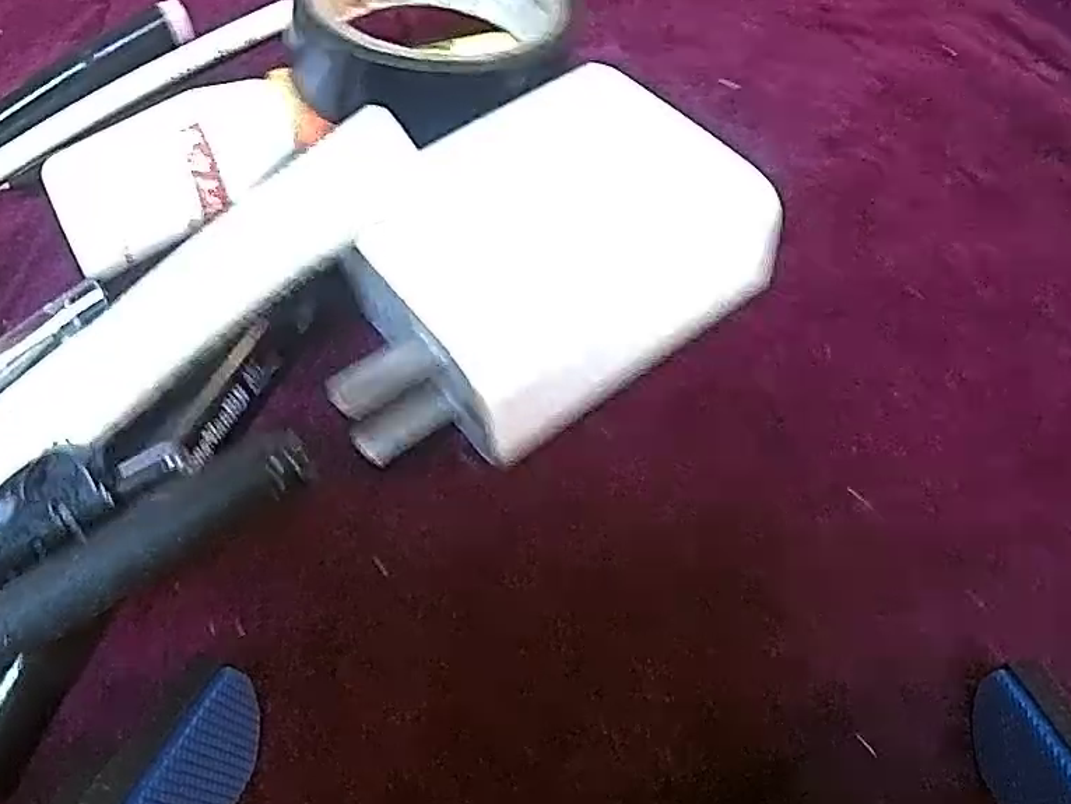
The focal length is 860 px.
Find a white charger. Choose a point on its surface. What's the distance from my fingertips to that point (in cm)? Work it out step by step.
Where the fingertips would meet: at (622, 649), depth ≈ 12.9 cm
White charger: at (571, 234), depth ≈ 12.3 cm
Ahead = object depth - fingertip depth = 12.3 - 12.9 = -0.6 cm
Right of the fingertips ≈ -0.7 cm
Down from the fingertips ≈ -6.2 cm
Straight-line distance = √(ahead² + right² + down²) = √((-0.6)² + (-0.7)² + (-6.2)²) = 6.3 cm
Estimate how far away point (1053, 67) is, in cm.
19.2
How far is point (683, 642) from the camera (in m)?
0.119
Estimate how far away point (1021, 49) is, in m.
0.195
